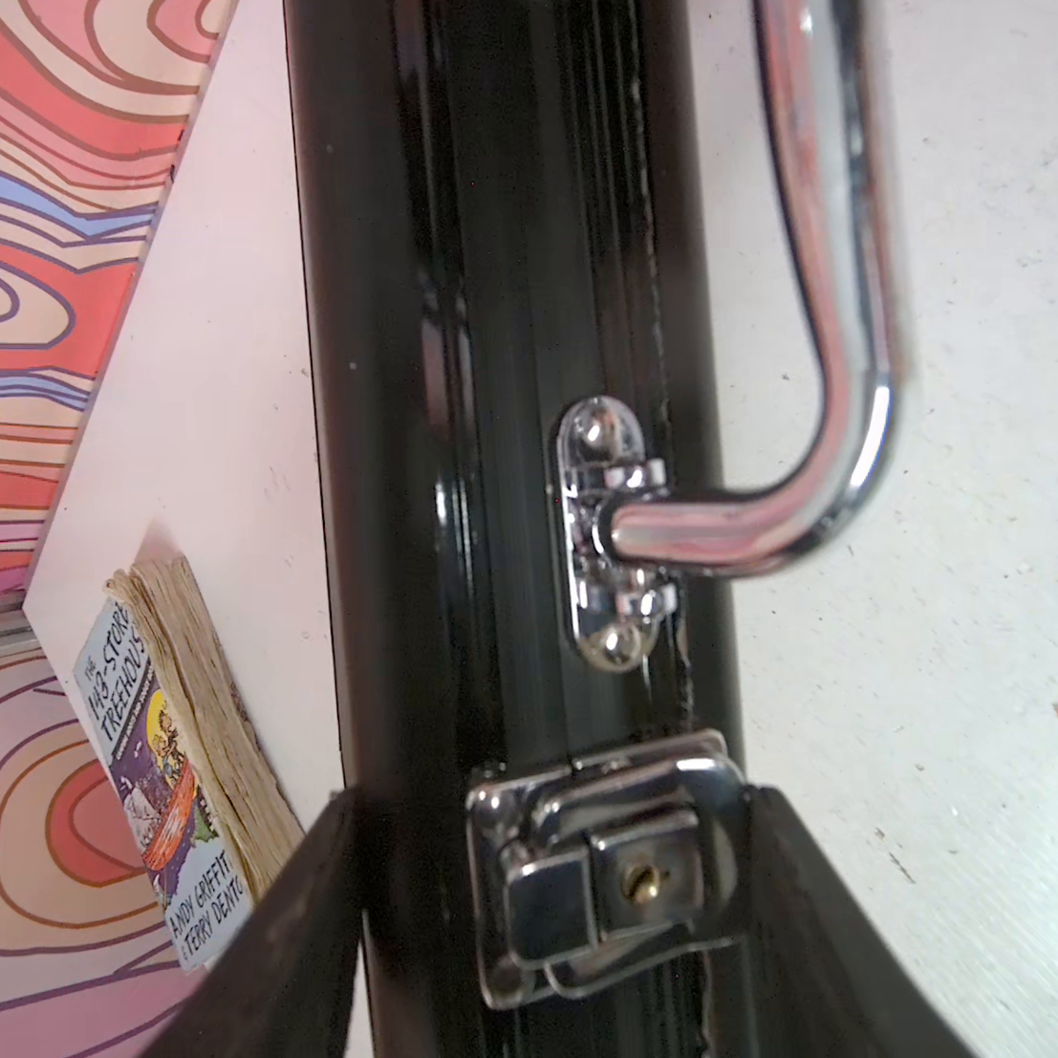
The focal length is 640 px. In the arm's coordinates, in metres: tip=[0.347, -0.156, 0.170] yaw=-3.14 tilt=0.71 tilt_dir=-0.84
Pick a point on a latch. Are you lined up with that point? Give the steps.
Latch: pixel (607, 840)
Going straight down, the gripper lands at: (530, 838)
Gap right in the image ≈ 0.017 m
Gap up in the image ≈ 0.009 m
Image right, in the arm's axes = (cos(yaw), sin(yaw)) = (cos(-3.14), sin(-3.14)) = (-1.000, -0.002)
Image up, in the arm's axes = (-sin(yaw), cos(yaw)) = (0.002, -1.000)
Move = gap right × image right + gap up × image up = 0.017 × (-1.000, -0.002) + 0.009 × (0.002, -1.000) = (-0.017, -0.009) m
New position = tip + move = (0.347, -0.156) + (-0.017, -0.009) = (0.330, -0.165) m
Distance to move = √((-0.017)² + (-0.009)²) = 0.019 m
Lined up (within 0.02 m)? 0.019 < 0.02, so yes
